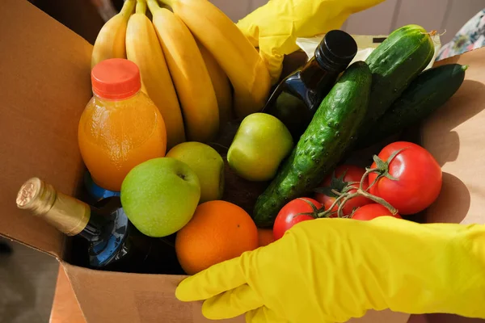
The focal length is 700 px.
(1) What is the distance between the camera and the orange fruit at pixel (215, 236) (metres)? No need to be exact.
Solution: approx. 0.62 m
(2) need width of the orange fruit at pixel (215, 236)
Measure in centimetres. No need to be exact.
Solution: approx. 7 cm
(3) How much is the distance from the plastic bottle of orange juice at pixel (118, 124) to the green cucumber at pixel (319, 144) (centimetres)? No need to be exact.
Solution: approx. 19 cm
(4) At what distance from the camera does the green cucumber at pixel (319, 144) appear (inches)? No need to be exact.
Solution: approx. 26 in
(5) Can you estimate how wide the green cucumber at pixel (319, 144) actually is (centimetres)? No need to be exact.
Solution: approx. 4 cm
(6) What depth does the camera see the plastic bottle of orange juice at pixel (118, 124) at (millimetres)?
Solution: approx. 651 mm
